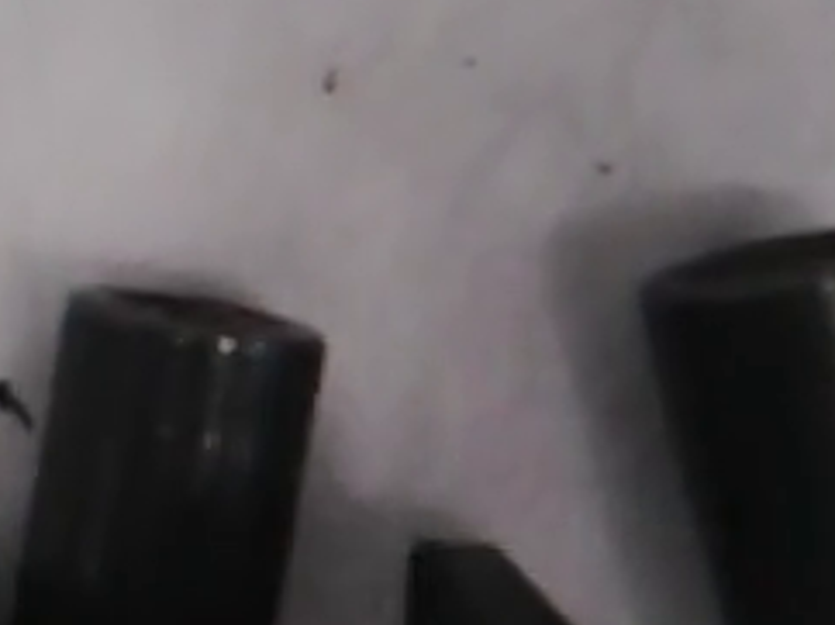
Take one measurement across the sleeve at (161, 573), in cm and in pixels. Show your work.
True size ~ 1.7 cm
Edges: (20, 548), (281, 596)
Size in the image = sqrt((281 - 20)**2 + (596 - 548)**2) = 265 px
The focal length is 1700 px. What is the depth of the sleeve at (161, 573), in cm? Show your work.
Depth = focal length * true size / size in the image = 1700 * 1.7 / 265 = 10.9 cm
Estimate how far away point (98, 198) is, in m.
0.119
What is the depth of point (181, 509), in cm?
10.3
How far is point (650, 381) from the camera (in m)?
0.120
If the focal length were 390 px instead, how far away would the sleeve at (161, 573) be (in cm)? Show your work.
Depth = focal length * true size / size in the image = 390 * 1.7 / 265 = 2.5 cm
